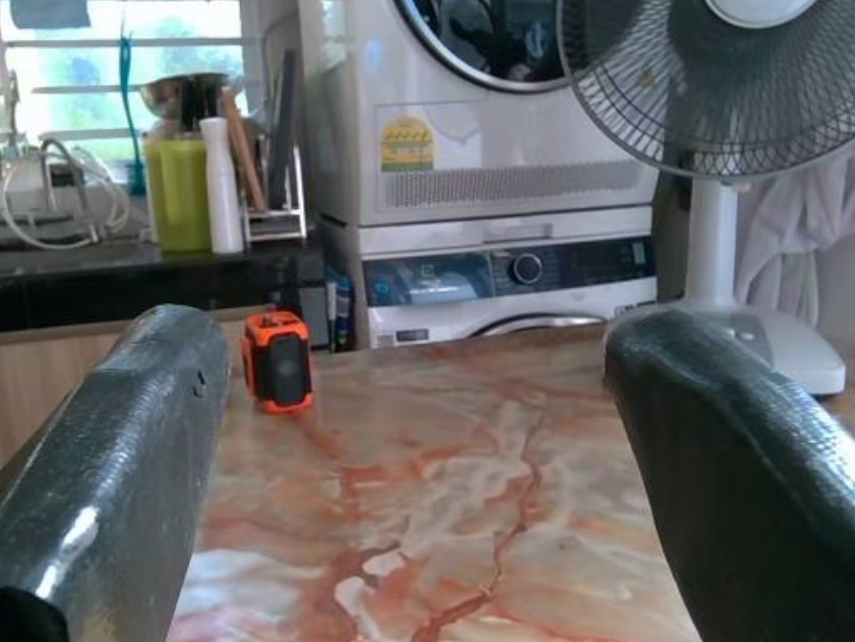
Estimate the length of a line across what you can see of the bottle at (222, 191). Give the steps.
Real size ≈ 23.0 cm
Edges: (215, 117), (228, 254)
Apparent size = √((228 - 215)² + (254 - 117)²) = 138 px
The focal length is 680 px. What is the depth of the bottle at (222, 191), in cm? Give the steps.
Depth = focal length · real size / apparent size = 680 · 23.0 / 138 = 113.3 cm
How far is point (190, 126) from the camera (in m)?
1.320
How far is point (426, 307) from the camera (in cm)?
112.5
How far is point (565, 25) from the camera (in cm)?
70.4
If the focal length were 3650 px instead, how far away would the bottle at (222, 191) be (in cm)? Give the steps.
Depth = focal length · real size / apparent size = 3650 · 23.0 / 138 = 608.3 cm
